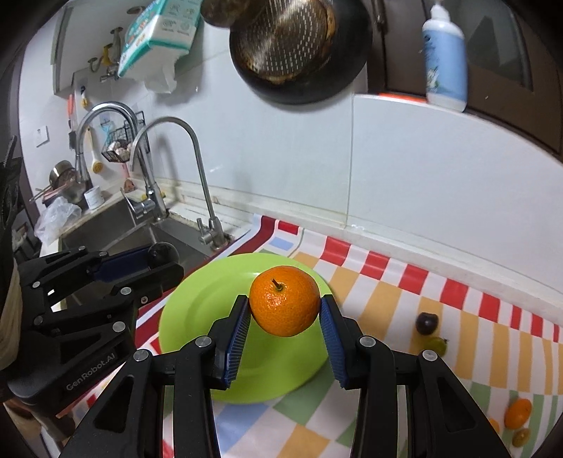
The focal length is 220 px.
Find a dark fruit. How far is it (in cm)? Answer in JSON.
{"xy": [427, 322], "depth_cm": 20.6}
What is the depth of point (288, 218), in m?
0.390
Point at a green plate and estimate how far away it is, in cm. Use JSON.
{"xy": [276, 366], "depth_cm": 19.7}
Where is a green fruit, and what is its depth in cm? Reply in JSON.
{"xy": [436, 344], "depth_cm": 17.9}
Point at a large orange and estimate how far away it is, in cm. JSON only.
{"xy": [284, 296], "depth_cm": 10.1}
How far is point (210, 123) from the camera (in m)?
0.390
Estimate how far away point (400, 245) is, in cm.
29.5
